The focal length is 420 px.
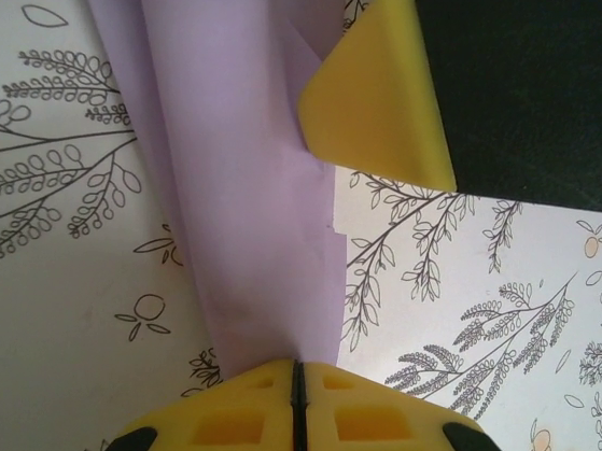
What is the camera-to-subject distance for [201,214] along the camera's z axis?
0.284 ft

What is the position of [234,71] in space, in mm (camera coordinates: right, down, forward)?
(-14, -31, 85)

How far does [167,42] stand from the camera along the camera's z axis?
0.259 feet

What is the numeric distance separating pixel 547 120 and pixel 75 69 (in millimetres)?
81

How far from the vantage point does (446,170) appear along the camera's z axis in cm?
6.9

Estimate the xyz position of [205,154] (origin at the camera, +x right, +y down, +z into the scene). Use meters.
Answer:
(-0.020, -0.014, 0.085)

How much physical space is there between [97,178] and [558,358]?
16.2 cm

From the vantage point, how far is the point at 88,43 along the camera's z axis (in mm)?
78

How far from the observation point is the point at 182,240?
0.09 metres

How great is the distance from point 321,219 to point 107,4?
0.06m

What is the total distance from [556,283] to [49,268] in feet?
0.51

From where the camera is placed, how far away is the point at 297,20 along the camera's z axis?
0.322 feet

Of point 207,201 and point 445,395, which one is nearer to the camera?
point 207,201

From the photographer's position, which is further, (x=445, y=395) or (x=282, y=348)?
(x=445, y=395)

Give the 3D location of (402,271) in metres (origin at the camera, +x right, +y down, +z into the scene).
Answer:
(0.028, 0.013, 0.117)

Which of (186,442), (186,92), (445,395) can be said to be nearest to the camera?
(186,442)

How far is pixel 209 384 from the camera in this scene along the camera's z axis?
0.303ft

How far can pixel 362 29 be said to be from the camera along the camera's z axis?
2.76 inches

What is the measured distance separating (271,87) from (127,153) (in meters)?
0.03

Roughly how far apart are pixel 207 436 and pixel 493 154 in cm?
6.4

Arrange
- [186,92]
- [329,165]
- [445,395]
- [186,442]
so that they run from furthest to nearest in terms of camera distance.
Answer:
[445,395] > [329,165] > [186,92] > [186,442]

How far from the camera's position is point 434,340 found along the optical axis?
0.12m

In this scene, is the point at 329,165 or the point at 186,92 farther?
the point at 329,165
